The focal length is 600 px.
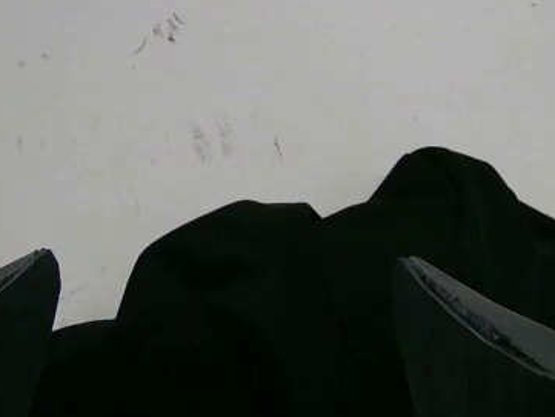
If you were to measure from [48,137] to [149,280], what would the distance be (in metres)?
0.112

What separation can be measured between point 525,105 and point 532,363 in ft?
0.984

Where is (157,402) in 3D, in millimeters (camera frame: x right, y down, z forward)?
(-42, 67, 207)

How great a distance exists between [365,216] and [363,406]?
3.17 inches

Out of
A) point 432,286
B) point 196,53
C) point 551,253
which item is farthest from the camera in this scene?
point 196,53

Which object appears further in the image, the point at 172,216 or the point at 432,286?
the point at 172,216

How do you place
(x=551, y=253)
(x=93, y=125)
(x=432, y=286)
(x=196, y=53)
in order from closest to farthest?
(x=432, y=286), (x=551, y=253), (x=93, y=125), (x=196, y=53)

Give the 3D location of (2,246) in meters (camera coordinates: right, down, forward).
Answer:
(-0.119, 0.017, 0.254)

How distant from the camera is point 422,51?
1.210ft

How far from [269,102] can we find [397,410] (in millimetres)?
176

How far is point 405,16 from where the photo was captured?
0.388m

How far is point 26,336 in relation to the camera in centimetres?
13.0

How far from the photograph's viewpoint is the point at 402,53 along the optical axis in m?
0.365

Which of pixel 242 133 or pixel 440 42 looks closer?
pixel 242 133

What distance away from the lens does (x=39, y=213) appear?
0.267 meters

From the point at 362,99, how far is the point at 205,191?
0.360ft

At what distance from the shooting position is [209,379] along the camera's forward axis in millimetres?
212

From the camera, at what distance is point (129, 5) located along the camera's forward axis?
0.359 meters

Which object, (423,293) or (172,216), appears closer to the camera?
(423,293)

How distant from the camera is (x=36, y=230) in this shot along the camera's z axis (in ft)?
0.858

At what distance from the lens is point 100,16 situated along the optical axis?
35.0 centimetres

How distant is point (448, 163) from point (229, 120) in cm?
11.2

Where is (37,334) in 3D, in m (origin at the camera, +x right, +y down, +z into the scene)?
(-0.055, 0.029, 0.136)
